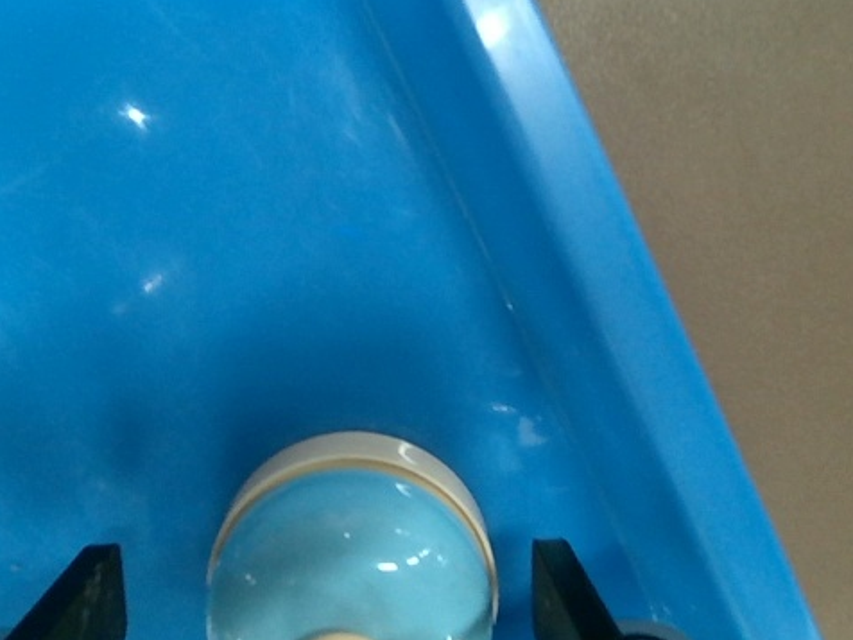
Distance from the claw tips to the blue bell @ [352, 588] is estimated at 1.6 inches.
